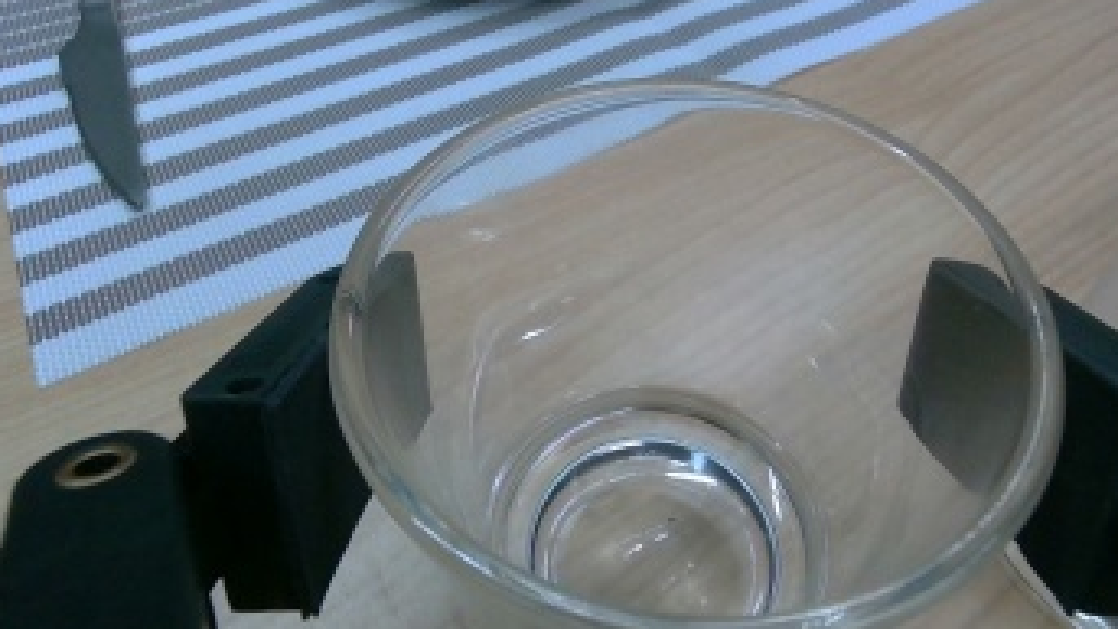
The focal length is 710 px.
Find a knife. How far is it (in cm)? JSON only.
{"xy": [92, 53], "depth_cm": 25.2}
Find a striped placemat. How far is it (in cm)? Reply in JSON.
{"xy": [317, 57], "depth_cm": 26.0}
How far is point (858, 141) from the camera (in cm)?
9.7
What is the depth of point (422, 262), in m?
0.094
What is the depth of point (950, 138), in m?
0.238
